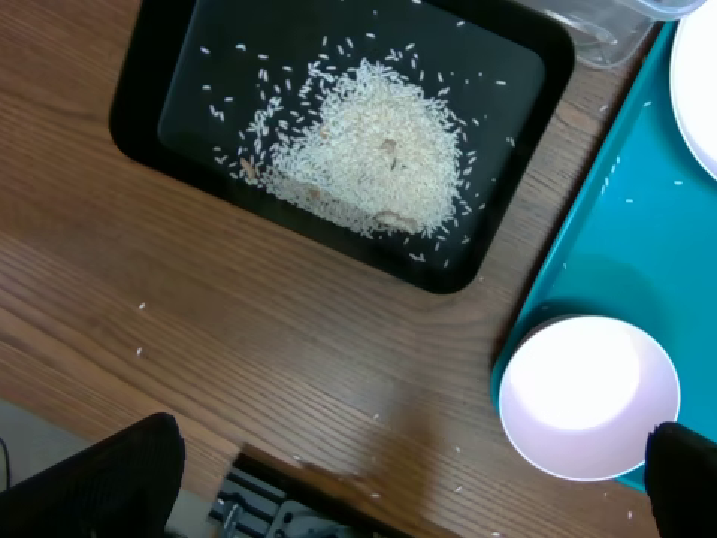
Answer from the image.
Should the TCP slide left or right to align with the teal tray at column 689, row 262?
Right, I think.
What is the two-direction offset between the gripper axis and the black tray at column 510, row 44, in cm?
You'd move 6.3 cm to the right and 6.6 cm up.
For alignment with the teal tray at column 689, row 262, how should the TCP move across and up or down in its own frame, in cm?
To center the teal tray at column 689, row 262 on the tool axis, the gripper moves 19.6 cm to the right and 7.5 cm down.
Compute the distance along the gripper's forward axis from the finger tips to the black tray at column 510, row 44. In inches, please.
Roughly 11.5 in.
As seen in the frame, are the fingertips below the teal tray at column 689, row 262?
Yes.
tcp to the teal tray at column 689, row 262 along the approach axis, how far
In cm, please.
24.4 cm along the approach axis.
